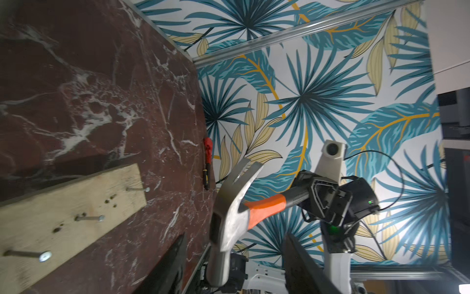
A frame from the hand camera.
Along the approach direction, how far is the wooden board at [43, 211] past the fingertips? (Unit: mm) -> 67 millimetres.
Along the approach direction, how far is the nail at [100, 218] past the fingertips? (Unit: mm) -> 97 millimetres.
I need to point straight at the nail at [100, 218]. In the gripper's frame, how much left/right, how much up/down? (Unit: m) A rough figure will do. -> Left by 0.18 metres, down by 0.10 metres.
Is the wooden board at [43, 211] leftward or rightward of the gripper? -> Left.
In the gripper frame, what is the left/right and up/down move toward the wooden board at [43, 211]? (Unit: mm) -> Left by 207 millimetres, down by 51 millimetres.
